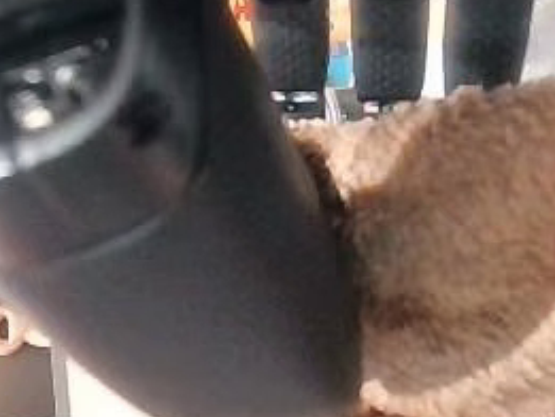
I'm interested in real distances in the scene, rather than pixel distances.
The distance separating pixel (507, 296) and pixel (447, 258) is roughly 0.010 metres.
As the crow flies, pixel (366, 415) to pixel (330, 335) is 0.026 metres.
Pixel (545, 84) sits 0.094 metres from the camera.
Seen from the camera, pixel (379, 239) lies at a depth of 0.096 metres.
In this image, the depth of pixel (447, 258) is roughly 0.094 metres.
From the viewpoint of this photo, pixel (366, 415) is 0.105 metres away.
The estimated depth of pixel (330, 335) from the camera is 0.086 metres.
